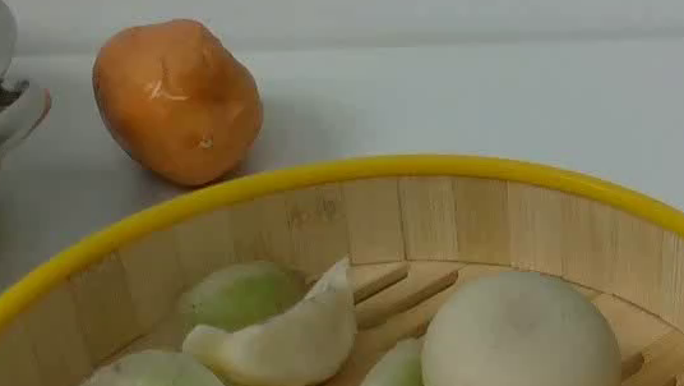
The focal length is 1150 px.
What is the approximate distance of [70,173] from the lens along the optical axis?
1.700 feet

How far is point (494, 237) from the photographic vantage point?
36.7 cm

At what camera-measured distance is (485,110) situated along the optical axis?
52.0 cm

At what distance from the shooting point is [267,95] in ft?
1.839

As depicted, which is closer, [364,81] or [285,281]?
[285,281]

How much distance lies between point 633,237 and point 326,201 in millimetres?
98

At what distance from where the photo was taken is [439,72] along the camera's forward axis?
55.9 centimetres

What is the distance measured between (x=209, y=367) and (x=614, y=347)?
0.360ft

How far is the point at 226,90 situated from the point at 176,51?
2.4cm

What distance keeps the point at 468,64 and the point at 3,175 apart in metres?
0.217

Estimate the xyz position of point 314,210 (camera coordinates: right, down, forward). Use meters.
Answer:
(-0.009, 0.006, 0.372)

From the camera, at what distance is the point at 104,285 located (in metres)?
0.348

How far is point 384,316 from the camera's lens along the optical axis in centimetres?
35.7

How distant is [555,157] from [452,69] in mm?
101

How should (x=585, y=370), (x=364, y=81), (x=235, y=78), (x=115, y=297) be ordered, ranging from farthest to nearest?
(x=364, y=81) → (x=235, y=78) → (x=115, y=297) → (x=585, y=370)

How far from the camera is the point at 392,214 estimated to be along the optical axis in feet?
1.227

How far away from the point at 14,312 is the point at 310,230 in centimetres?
9.5

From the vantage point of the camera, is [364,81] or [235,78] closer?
[235,78]

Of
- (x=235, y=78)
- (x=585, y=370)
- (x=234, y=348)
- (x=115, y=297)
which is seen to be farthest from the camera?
(x=235, y=78)

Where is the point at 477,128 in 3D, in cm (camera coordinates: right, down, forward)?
(5.9, -2.8, 50.7)

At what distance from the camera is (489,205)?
36.4cm

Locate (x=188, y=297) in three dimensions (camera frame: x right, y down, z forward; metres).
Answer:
(-0.047, 0.032, 0.358)
